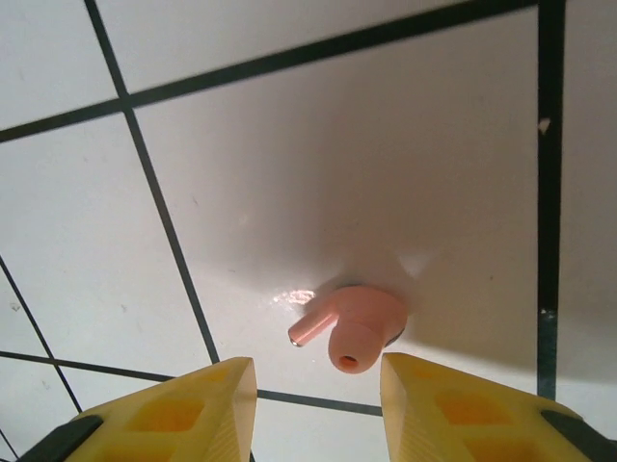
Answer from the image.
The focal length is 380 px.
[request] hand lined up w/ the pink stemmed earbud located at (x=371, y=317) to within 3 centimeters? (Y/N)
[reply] Y
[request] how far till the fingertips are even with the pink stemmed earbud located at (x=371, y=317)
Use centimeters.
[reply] 0.6 centimeters along the approach axis.
